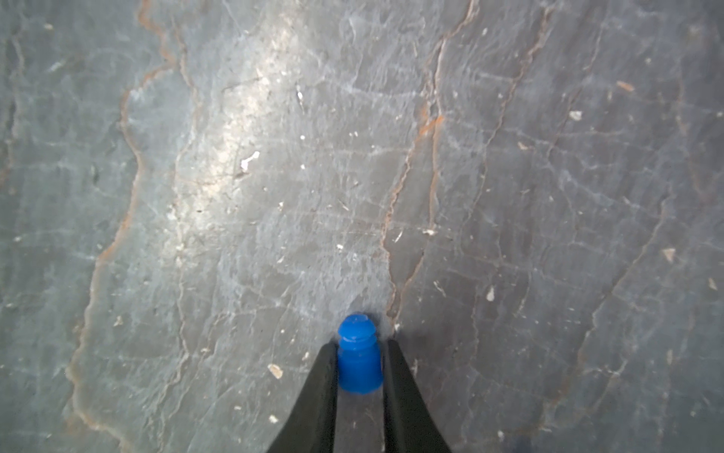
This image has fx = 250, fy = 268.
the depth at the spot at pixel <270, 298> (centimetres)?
9.6
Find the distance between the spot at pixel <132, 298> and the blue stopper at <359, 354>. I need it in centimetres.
8.5
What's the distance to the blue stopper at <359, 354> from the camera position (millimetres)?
91
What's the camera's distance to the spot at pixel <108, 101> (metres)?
0.086
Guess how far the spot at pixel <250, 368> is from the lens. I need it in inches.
3.9
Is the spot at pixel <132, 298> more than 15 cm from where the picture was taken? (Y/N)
N
